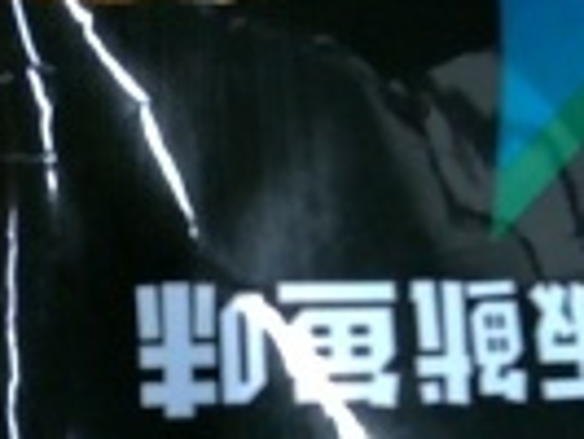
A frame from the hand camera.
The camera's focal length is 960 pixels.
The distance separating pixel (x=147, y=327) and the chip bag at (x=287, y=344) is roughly 0.009 m.
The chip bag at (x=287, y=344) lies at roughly 0.061 m from the camera.
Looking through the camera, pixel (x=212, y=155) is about 0.063 m away.
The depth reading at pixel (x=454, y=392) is 0.063 m.
